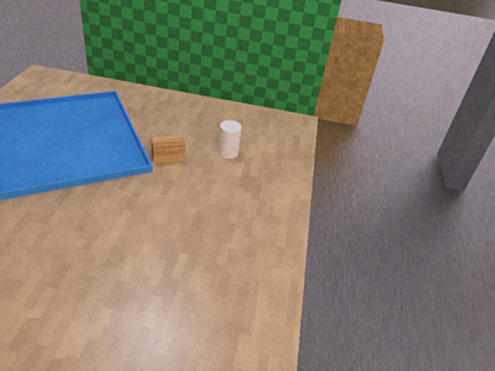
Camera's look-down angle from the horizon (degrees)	40
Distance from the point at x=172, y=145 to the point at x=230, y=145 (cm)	11.3
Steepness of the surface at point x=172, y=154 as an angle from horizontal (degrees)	90
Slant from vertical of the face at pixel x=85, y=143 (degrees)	90
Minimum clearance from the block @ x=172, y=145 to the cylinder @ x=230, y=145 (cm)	7.1
